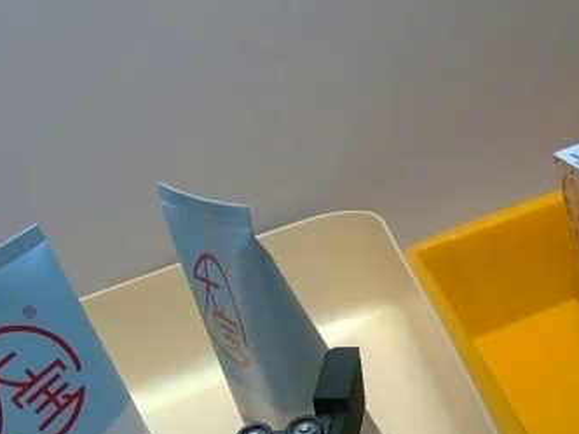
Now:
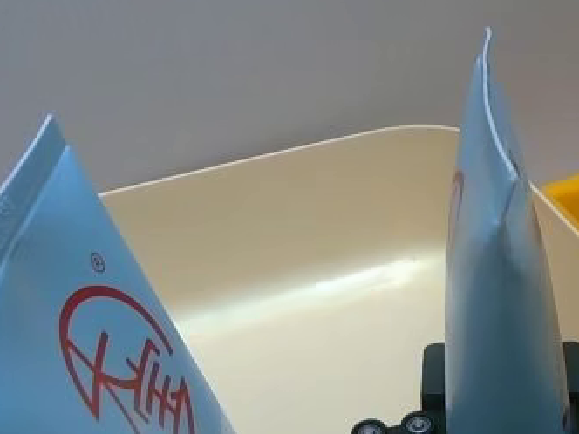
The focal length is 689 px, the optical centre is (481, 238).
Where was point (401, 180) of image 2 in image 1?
[327, 258]
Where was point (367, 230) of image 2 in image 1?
[307, 301]
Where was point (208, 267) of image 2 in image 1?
[186, 342]
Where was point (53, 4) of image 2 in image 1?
[56, 163]
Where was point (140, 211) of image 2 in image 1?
[130, 304]
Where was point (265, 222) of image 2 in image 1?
hidden
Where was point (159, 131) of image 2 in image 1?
[141, 243]
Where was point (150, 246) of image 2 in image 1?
[141, 330]
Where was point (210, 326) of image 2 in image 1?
[191, 389]
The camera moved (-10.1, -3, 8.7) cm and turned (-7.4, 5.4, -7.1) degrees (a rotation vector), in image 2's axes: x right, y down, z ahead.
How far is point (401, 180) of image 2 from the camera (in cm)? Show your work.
Same point in image 1: (327, 258)
Lens distortion: small
With the camera's turn undone = (327, 258) rotated by (7.4, -5.4, 7.1) degrees = (260, 144)
Shift in x = 260 - 401 = -141 px
Pixels from centre = 260 - 481 = -221 px
Depth = (focal length · move right - pixels from centre · move ahead) / shift = (689 · (-10.1) - (-221) · 8.7) / (-141) = (-6958.9 - (-1922.7)) / (-141) = -5036.2 / (-141) = 35.7 cm
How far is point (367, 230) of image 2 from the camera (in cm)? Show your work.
Same point in image 1: (307, 301)
Lens distortion: small
With the camera's turn undone = (307, 301) rotated by (7.4, -5.4, 7.1) degrees = (235, 186)
Shift in x = 235 - 367 = -132 px
Pixels from centre = 235 - 481 = -246 px
Depth = (focal length · move right - pixels from centre · move ahead) / shift = (689 · (-10.1) - (-246) · 8.7) / (-132) = (-6958.9 - (-2140.2)) / (-132) = -4818.7 / (-132) = 36.5 cm
